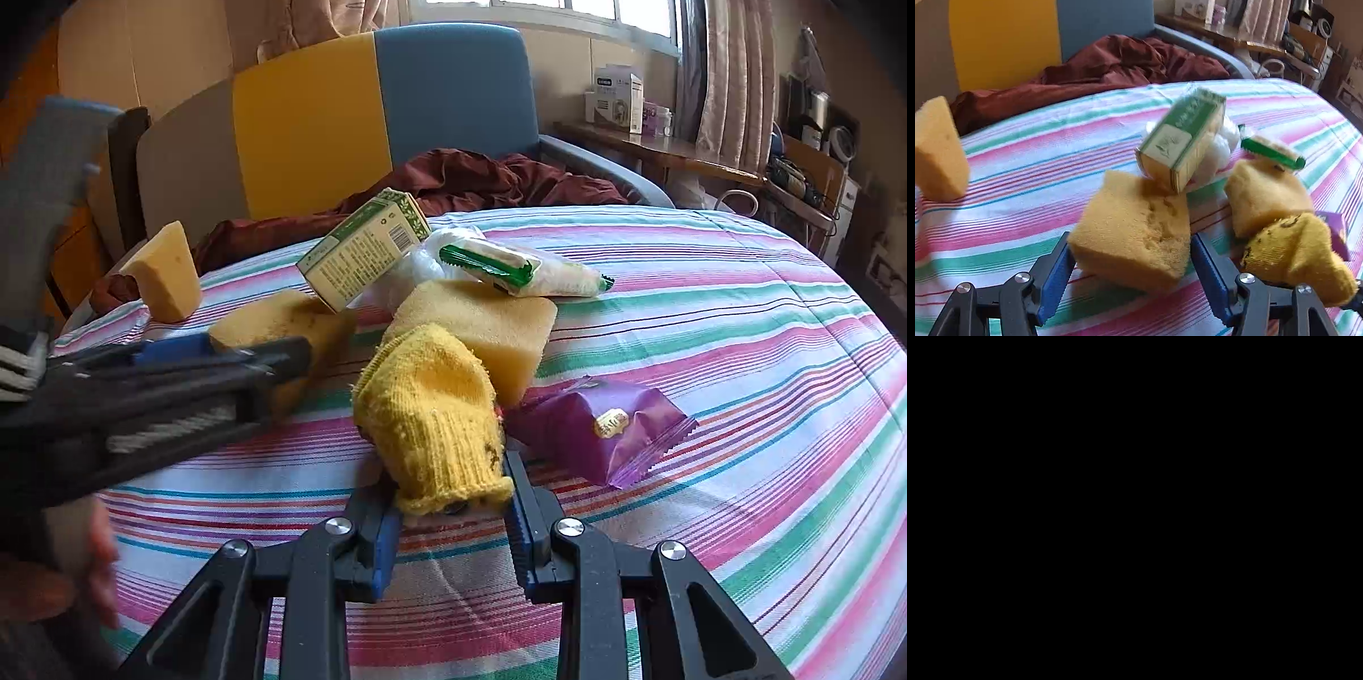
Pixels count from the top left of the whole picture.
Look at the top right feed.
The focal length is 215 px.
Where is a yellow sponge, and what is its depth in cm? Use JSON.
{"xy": [1134, 233], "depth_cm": 10.7}
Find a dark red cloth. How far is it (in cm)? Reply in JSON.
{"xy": [1121, 63], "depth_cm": 40.1}
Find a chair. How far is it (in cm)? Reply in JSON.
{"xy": [1016, 11], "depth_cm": 45.4}
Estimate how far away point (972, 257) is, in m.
0.113
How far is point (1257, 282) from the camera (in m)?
0.068
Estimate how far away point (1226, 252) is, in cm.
13.6
